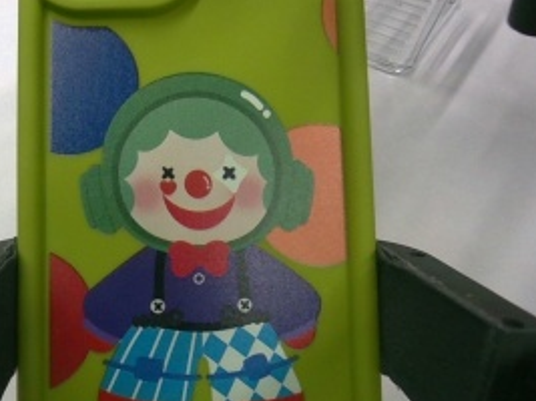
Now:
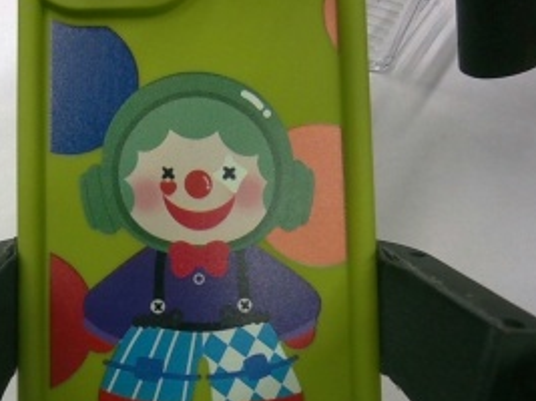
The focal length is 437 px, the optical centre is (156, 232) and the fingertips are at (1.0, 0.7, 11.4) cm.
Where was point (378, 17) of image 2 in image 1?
[401, 20]
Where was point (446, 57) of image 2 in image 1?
[468, 60]
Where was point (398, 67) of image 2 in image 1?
[420, 69]
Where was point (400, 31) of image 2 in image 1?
[422, 34]
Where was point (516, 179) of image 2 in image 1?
out of view
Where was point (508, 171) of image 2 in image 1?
[531, 175]
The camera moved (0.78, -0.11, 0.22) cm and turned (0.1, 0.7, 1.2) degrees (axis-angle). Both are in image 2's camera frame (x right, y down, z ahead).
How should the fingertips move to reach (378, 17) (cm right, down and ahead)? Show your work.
In image 1: (401, 20)
Lens distortion: small
With the camera's turn undone = (401, 20) rotated by (-0.1, -0.7, -1.2) degrees = (389, 17)
Disparity in x = 389 - 378 = 11 px
Pixels from centre = 389 - 156 = 233 px
Depth = (focal length * move right - pixels from centre * move ahead) / disparity = (437 * 0.78 - 233 * 0.22) / 11 = (340.86 - 51.26) / 11 = 289.6 / 11 = 26.3 cm
Right of the camera ≈ 13.4 cm
Down from the camera ≈ -13.2 cm
Offset = (right, down, depth) - fingertips = (13.4, -13.2, 26.3) - (1.0, 0.7, 11.4) = (12.4, -13.9, 14.9) cm
Is that point where the fingertips would close? no
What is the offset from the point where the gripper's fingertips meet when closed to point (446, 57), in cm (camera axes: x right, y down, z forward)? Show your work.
In image 1: (468, 60)
Lens distortion: small, but the shift is too small to rely on once the turn is undone
Estimated depth ≈ 25.1 cm
Right of the camera ≈ 16.8 cm
Down from the camera ≈ -10.2 cm
Offset = (right, down, depth) - fingertips = (16.8, -10.2, 25.1) - (1.0, 0.7, 11.4) = (15.8, -10.9, 13.7) cm
Is that point where the fingertips would close? no
